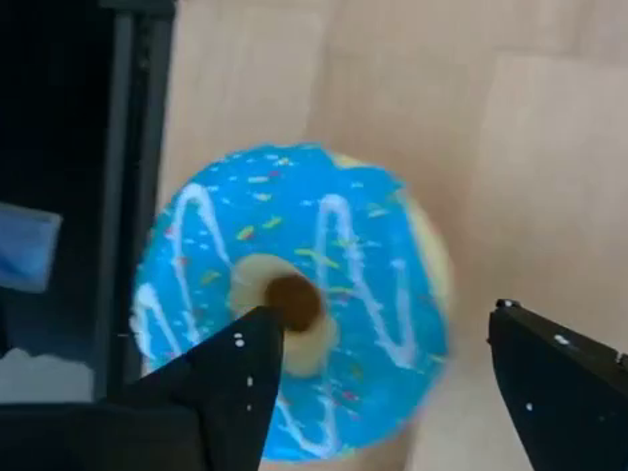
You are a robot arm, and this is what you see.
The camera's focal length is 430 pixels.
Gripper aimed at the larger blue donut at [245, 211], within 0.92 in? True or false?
False.
